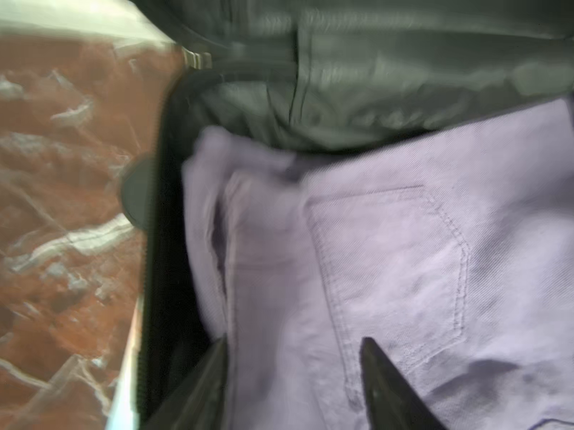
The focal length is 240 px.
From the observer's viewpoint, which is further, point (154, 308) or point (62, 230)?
point (62, 230)

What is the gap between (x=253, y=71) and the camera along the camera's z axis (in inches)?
5.98

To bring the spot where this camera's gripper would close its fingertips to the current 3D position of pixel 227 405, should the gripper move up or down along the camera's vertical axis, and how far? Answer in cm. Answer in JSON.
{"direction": "down", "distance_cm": 3.4}

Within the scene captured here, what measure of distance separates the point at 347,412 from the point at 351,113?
18.9cm

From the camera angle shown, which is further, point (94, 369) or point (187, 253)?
point (94, 369)

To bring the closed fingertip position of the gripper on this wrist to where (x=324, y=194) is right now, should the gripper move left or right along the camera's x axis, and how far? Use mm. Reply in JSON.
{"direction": "right", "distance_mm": 26}

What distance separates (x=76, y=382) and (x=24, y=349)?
0.045m

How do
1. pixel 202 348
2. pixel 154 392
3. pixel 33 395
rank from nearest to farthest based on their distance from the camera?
1. pixel 154 392
2. pixel 202 348
3. pixel 33 395

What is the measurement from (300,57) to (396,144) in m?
0.116

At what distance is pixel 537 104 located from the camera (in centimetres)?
18.7

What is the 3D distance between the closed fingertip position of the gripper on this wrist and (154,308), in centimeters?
6.5

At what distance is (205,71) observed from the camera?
14.2cm

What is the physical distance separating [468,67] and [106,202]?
0.300 m

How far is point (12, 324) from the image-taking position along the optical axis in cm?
19.0

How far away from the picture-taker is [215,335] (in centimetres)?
12.4

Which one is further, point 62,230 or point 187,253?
point 62,230

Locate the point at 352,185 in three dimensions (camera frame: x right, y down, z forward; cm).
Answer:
(5.1, -2.2, 18.8)

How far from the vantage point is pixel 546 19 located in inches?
6.14

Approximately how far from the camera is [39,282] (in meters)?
0.197

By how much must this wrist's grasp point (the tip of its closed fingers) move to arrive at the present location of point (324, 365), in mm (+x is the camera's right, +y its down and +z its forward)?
(21, 37, 56)

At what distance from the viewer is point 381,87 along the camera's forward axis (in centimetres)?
16.3

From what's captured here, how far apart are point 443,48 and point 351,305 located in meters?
0.174

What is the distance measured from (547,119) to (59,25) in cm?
45.9

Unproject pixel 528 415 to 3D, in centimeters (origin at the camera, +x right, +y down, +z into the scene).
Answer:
(16.2, 12.6, 15.6)

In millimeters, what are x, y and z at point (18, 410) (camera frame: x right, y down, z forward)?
(-190, 130, 179)

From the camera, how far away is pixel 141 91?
24.3 centimetres

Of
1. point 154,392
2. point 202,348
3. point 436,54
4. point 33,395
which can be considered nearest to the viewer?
point 154,392
